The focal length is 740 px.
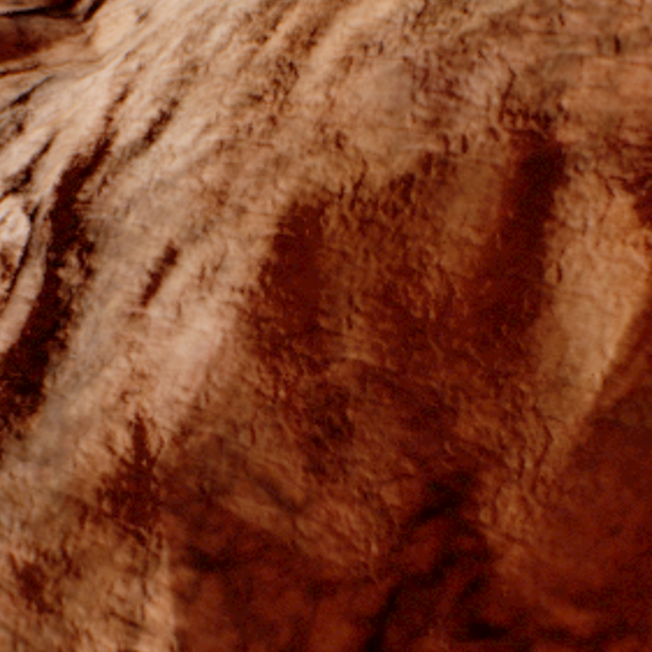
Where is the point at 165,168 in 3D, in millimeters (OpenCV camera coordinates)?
(-972, -949, 4799)

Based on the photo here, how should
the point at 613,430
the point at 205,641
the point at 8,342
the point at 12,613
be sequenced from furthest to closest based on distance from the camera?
the point at 8,342, the point at 12,613, the point at 205,641, the point at 613,430

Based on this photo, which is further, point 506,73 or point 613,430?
point 506,73

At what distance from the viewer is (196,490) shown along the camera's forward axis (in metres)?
4.07

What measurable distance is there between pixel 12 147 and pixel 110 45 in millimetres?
2552

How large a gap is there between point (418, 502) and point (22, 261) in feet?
10.4

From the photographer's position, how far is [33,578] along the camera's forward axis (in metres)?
4.37

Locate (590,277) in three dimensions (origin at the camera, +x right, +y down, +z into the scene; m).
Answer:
(1.30, -0.23, 3.59)

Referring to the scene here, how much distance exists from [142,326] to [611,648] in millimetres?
3094

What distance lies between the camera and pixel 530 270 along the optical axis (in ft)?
12.2

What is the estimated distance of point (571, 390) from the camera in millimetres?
3516

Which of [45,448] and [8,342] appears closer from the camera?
[45,448]

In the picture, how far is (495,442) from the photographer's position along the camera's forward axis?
361 cm

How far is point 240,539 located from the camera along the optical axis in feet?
13.0

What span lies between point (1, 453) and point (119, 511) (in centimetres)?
98

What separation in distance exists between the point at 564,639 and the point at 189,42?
187 inches

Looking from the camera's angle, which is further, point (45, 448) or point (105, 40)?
point (105, 40)

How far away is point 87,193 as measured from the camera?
5.11 m

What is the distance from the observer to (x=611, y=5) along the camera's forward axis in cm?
392

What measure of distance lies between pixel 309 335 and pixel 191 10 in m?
3.58

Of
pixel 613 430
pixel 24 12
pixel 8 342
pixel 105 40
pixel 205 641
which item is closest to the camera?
pixel 613 430

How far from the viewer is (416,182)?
13.1 ft

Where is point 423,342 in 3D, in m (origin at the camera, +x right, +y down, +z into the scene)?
(0.51, 0.10, 3.77)
